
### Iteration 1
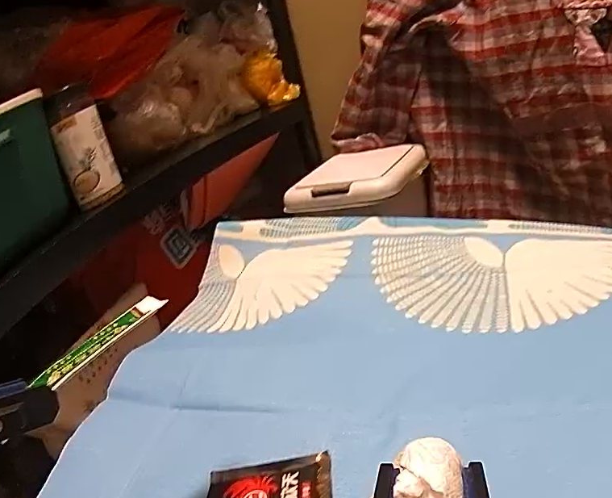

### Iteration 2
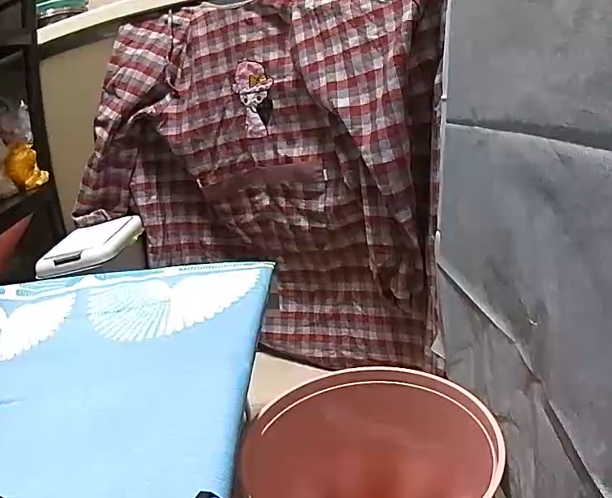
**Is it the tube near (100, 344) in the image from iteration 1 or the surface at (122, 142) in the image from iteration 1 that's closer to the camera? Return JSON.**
{"result": "tube near (100, 344) in the image from iteration 1"}

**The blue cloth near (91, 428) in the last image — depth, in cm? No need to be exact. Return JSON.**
{"result_cm": 43}

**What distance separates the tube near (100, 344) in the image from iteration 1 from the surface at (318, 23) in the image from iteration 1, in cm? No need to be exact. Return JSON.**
{"result_cm": 81}

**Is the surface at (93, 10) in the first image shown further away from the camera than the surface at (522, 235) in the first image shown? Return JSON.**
{"result": true}

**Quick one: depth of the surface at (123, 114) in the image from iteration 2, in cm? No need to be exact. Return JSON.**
{"result_cm": 99}

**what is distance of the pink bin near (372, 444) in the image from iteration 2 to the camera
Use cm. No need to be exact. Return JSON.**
{"result_cm": 56}

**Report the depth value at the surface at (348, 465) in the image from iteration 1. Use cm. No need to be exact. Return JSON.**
{"result_cm": 29}

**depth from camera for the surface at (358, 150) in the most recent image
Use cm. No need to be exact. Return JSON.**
{"result_cm": 77}

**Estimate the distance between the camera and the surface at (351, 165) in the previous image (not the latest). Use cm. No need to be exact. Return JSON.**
{"result_cm": 85}

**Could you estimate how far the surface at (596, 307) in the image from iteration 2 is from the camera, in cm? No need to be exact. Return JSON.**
{"result_cm": 25}

